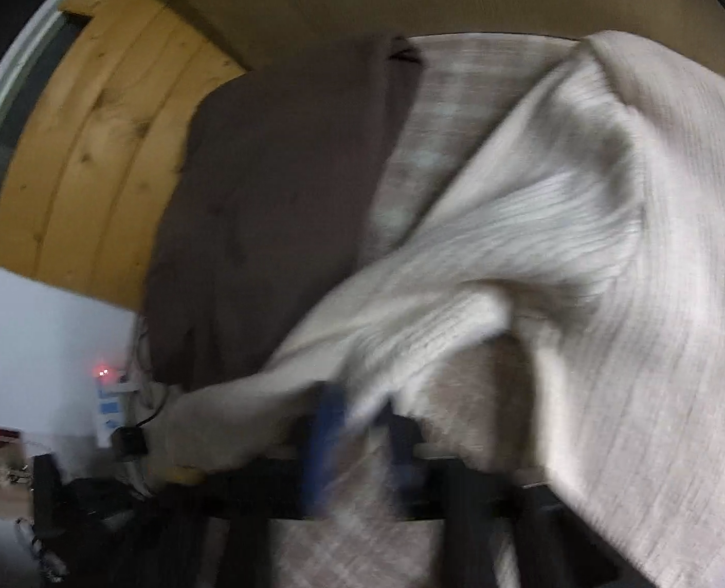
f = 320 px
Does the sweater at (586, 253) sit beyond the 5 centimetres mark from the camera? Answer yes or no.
Yes.
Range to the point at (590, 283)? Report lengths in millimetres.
Looks like 91 millimetres.
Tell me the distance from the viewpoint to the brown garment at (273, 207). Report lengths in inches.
Depth: 7.1 inches.
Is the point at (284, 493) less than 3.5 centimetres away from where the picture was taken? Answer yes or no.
No.
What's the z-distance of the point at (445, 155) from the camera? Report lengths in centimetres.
Depth: 14.9 centimetres.
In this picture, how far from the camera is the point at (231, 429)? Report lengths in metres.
The depth is 0.136 metres.
